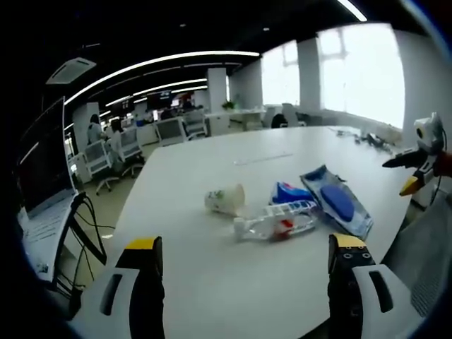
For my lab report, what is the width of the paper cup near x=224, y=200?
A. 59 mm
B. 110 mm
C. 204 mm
A

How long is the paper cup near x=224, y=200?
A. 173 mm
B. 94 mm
B

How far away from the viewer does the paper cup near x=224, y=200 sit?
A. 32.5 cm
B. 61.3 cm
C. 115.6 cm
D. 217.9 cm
A

